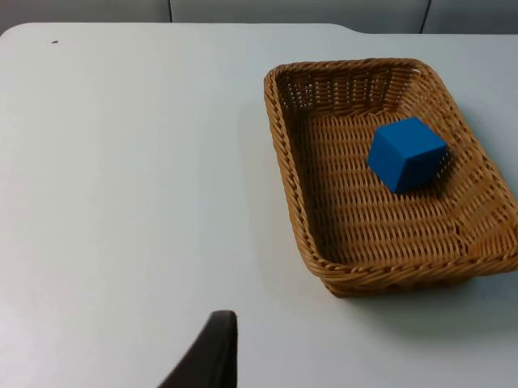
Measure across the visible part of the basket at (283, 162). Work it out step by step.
Actual size ≈ 19.8 cm
Edges: (285, 190), (483, 151)
Size in the image = √((483 − 285)² + (190 − 151)²) = 202 px
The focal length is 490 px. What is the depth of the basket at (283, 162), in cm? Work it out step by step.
Distance from the camera = focal length × actual size / size in the image = 490 × 19.8 / 202 = 48.0 cm
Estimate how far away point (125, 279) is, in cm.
45.6
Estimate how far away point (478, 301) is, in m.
0.454
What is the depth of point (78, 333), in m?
0.421
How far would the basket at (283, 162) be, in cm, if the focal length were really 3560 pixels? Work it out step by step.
Distance from the camera = focal length × actual size / size in the image = 3560 × 19.8 / 202 = 349.0 cm
